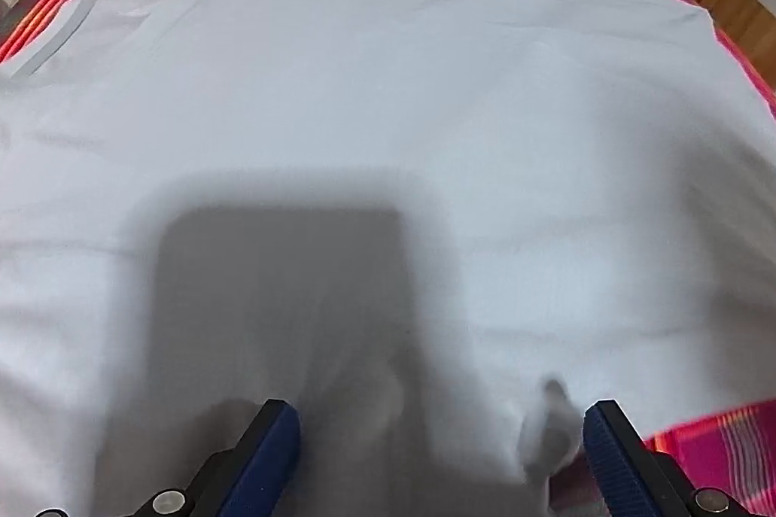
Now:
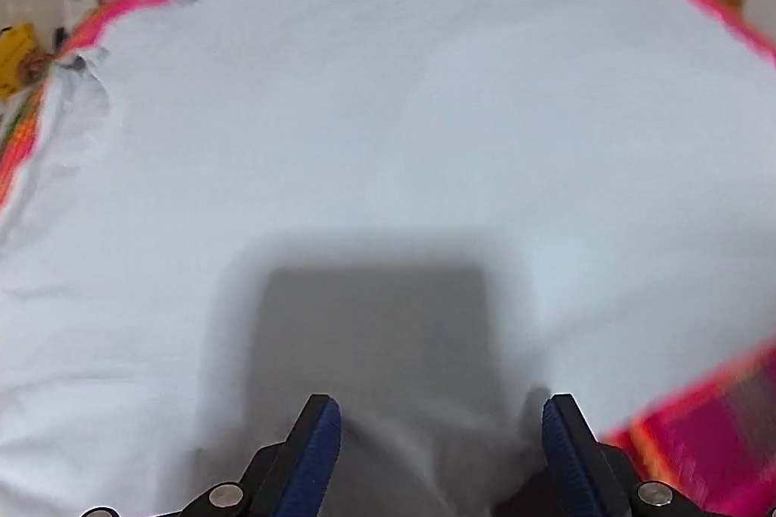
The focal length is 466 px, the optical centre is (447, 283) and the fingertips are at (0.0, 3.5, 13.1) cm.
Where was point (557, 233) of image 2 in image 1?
[590, 252]
